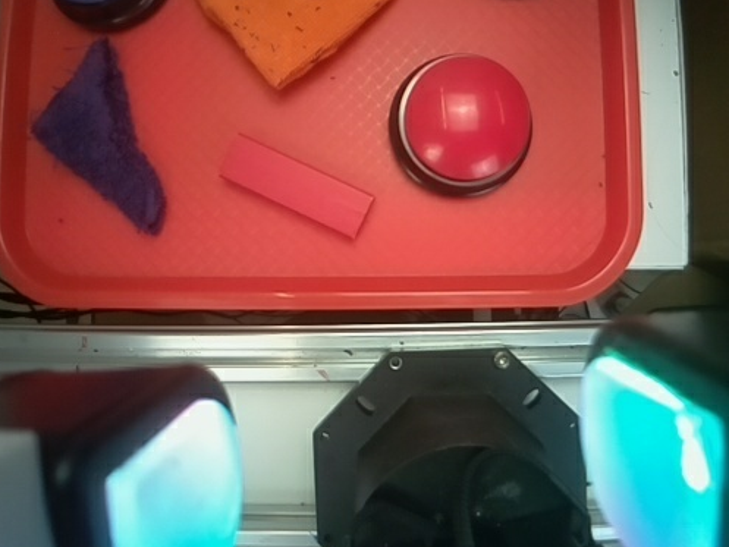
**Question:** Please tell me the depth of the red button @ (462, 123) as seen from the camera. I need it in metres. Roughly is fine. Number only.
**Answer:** 0.26

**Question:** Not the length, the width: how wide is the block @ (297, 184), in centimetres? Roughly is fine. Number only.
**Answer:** 3

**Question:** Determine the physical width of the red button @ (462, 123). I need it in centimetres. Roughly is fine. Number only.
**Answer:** 7

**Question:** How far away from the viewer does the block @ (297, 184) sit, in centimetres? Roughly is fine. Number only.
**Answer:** 27

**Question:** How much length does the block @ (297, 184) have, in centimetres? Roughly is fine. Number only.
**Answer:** 9

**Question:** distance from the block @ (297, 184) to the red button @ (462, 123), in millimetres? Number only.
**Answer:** 98

